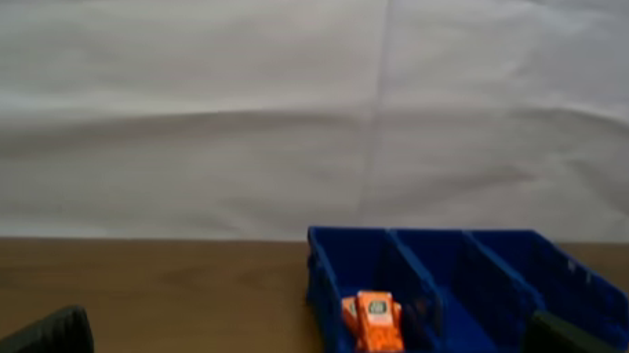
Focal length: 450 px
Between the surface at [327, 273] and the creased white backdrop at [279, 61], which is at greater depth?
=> the creased white backdrop at [279, 61]
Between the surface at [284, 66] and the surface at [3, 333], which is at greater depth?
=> the surface at [284, 66]
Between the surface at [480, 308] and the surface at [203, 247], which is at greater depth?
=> the surface at [203, 247]
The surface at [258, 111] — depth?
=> 59.2 cm
